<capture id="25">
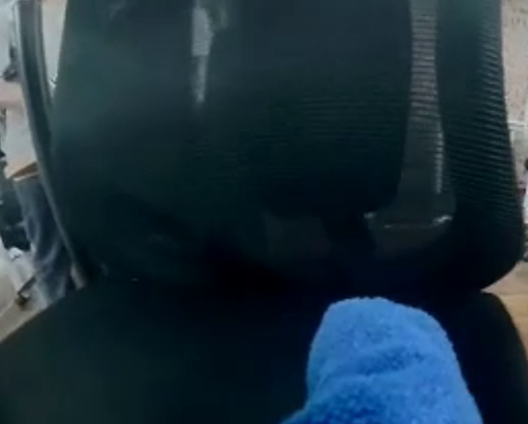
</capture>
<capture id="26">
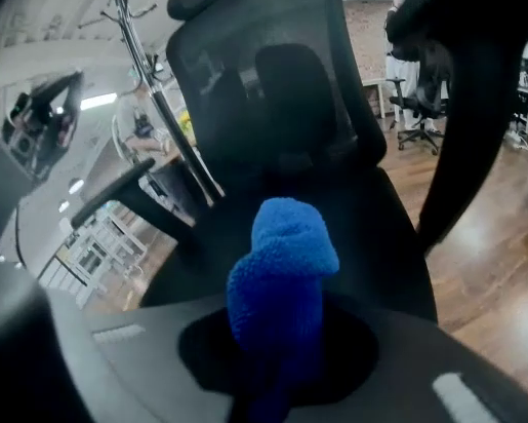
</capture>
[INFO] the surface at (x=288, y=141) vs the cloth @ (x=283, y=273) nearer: cloth @ (x=283, y=273)
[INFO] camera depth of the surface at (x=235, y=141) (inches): 14.2
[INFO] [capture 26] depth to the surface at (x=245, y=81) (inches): 10.4
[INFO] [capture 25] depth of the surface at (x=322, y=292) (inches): 11.2
